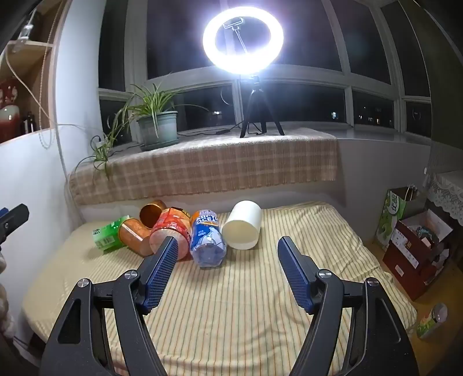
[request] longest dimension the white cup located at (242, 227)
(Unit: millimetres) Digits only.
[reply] 105
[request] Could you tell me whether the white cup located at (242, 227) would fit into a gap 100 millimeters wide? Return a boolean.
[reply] True
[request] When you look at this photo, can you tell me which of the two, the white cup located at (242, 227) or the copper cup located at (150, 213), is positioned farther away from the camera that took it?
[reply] copper cup
